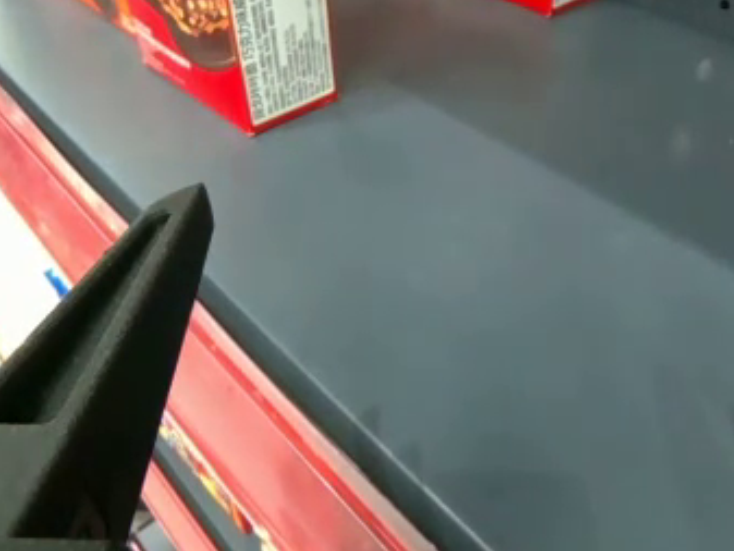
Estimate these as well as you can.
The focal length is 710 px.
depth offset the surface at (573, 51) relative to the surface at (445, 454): 5.2in
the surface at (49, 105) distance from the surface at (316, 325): 7.1in
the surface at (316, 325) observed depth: 8.2in
